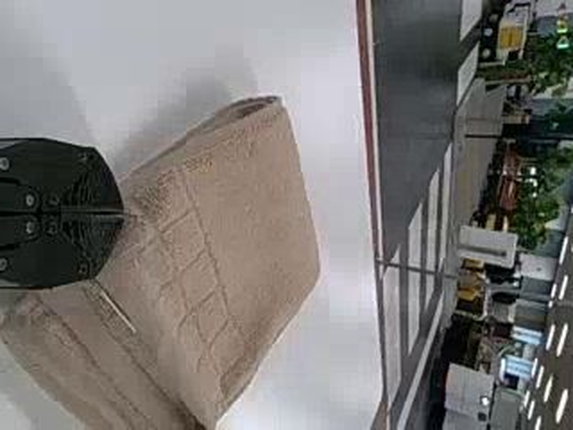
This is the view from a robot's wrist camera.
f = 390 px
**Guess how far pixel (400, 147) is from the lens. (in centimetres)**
383.3

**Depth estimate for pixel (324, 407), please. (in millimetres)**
575

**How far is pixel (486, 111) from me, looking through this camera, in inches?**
320.4

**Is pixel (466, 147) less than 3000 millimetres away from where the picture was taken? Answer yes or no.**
no

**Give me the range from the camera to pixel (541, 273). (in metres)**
10.643

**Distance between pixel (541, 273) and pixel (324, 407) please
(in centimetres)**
1206.7

